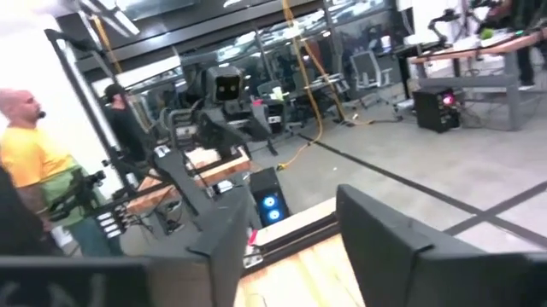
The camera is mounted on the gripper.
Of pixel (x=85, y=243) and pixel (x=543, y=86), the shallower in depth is pixel (x=85, y=243).
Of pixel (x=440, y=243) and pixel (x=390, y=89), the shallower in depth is pixel (x=440, y=243).
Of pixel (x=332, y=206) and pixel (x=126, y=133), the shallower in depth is pixel (x=332, y=206).
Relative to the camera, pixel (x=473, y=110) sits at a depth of 3.21 m.
